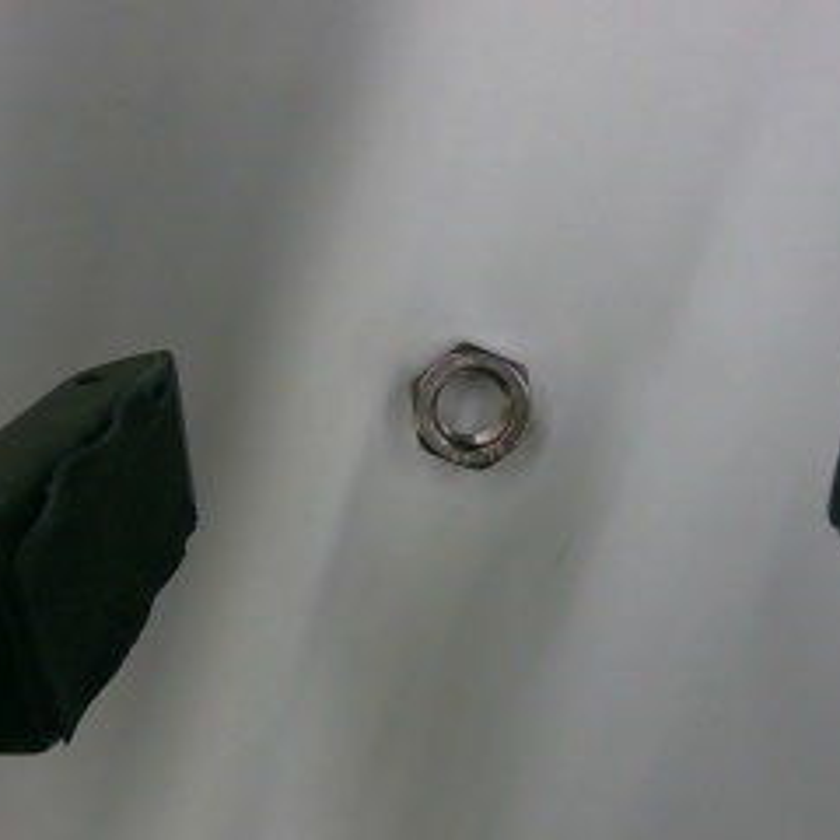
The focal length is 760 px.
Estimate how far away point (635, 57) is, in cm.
14.0
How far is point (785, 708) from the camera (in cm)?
16.2
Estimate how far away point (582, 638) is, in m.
0.158
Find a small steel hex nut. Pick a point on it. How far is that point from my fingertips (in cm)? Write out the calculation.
Where the fingertips would meet: pixel (526, 433), depth ~ 11.2 cm
Small steel hex nut: pixel (477, 449), depth ~ 13.8 cm
Ahead = object depth - fingertip depth = 13.8 - 11.2 = 2.6 cm
Right of the fingertips ~ -0.6 cm
Down from the fingertips ~ 0.3 cm
Straight-line distance = sqrt(ahead**2 + right**2 + down**2) = sqrt(2.6**2 + (-0.6)**2 + 0.3**2) = 2.7 cm
